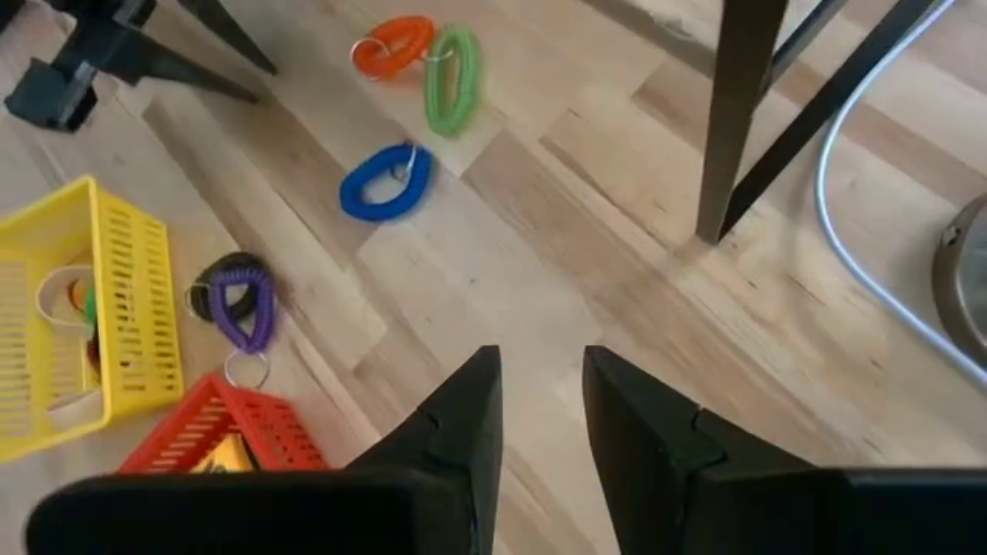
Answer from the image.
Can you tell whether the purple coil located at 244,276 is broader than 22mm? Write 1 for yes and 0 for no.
1
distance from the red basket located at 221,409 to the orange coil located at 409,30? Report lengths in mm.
243mm
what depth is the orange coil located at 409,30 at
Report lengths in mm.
302mm
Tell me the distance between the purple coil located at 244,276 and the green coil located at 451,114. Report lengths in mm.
159mm
